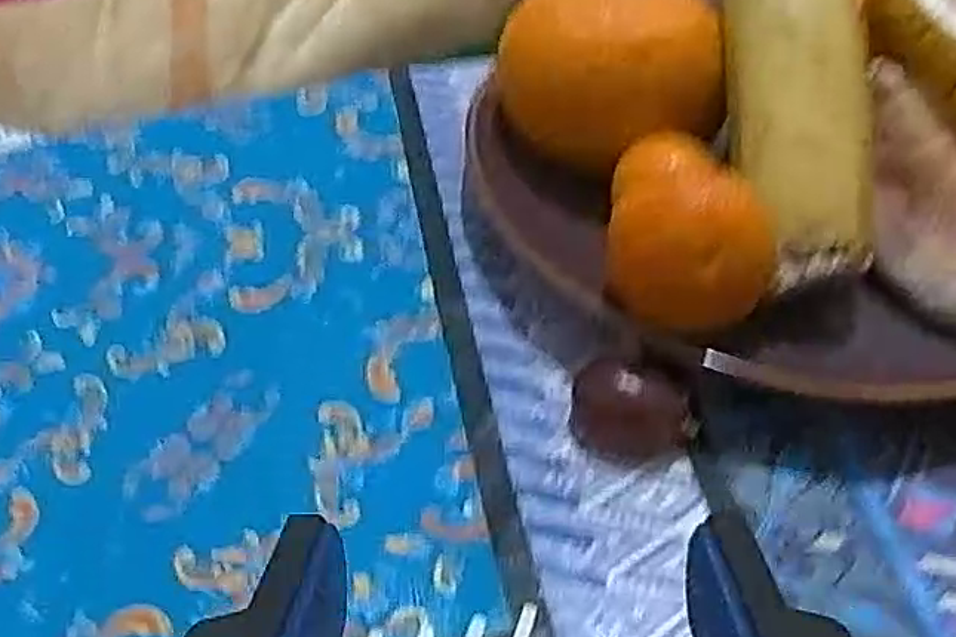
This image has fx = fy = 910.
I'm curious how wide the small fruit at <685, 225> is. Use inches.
Just about 1.4 inches.
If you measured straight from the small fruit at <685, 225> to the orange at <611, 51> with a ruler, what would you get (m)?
Around 0.064 metres.
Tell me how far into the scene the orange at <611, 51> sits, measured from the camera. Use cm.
That's 22.4 centimetres.
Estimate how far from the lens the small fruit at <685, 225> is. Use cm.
Around 18.4 centimetres.
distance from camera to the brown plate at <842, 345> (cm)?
Somewhere near 21.1 centimetres.
